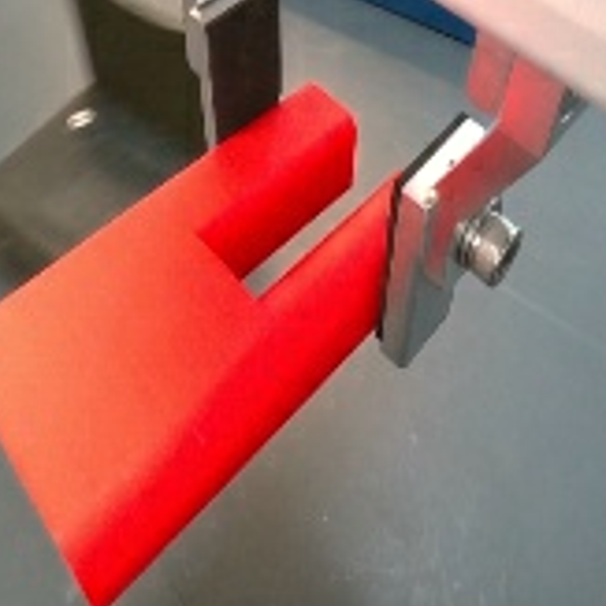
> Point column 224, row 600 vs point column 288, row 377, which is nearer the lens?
point column 288, row 377
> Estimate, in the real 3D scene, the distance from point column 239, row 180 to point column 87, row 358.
2.1 inches
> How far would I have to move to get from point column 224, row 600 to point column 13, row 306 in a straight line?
4.6 inches
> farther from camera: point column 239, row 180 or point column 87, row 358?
point column 239, row 180
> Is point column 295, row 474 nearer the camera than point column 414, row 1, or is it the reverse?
point column 295, row 474
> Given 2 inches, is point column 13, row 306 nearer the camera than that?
no
